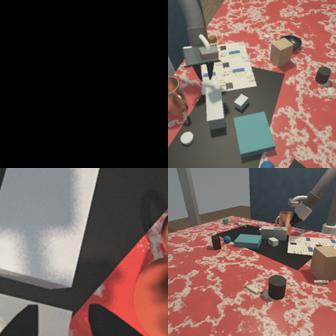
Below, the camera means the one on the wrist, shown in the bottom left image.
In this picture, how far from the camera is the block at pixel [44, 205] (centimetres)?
Approx. 12.6 cm
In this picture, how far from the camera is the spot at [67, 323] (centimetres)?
Approx. 17.5 cm
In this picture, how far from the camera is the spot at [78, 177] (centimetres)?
Approx. 13.6 cm
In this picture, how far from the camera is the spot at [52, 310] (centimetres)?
Approx. 17.3 cm
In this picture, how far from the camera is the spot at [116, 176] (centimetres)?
Approx. 21.4 cm
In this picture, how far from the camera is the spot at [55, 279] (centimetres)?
Approx. 12.0 cm
